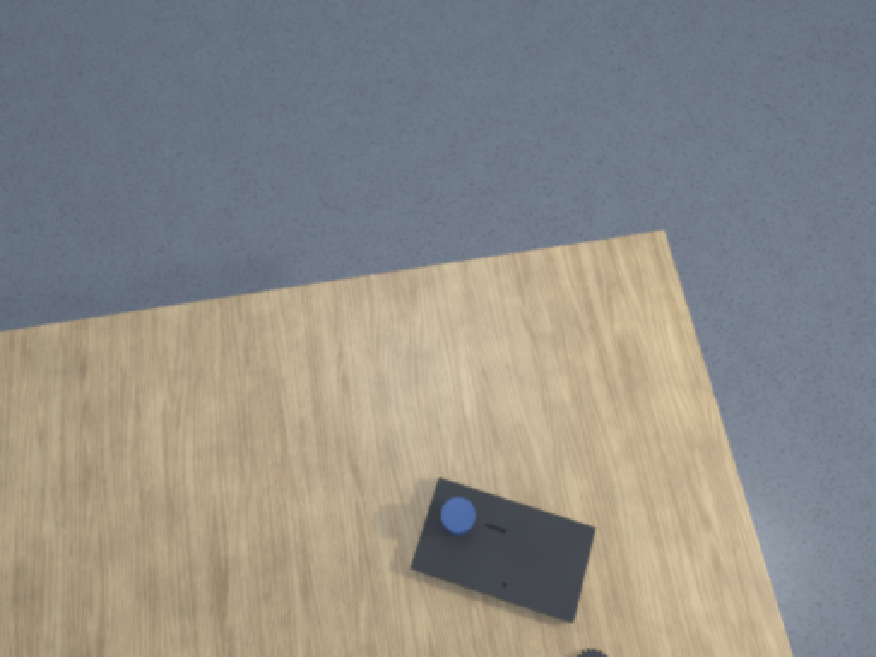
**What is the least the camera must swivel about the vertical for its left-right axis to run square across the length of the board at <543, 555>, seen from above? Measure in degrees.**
70°

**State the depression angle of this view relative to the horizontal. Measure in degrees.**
70°

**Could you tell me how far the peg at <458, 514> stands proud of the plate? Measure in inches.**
1.4 inches

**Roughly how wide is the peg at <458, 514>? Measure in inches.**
1.5 inches

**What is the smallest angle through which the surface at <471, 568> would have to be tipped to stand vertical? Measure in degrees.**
90°

